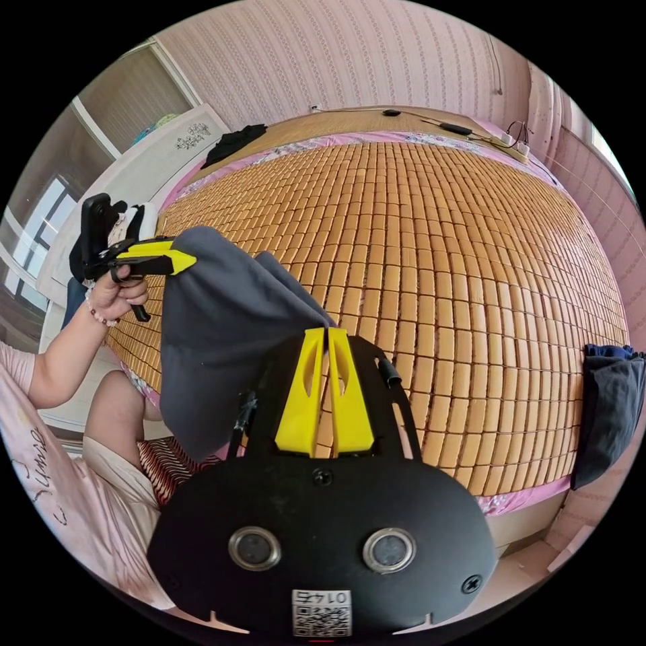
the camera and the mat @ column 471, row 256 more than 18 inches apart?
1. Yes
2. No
2.
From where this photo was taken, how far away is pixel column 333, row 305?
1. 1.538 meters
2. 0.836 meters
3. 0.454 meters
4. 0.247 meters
4.
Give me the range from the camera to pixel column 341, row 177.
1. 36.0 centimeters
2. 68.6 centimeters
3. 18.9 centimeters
1.
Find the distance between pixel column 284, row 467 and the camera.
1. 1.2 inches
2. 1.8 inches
2.
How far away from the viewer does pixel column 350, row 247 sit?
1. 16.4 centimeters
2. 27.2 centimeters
2.
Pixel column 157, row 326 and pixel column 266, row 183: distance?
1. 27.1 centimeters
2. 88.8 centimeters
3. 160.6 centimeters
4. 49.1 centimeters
4.
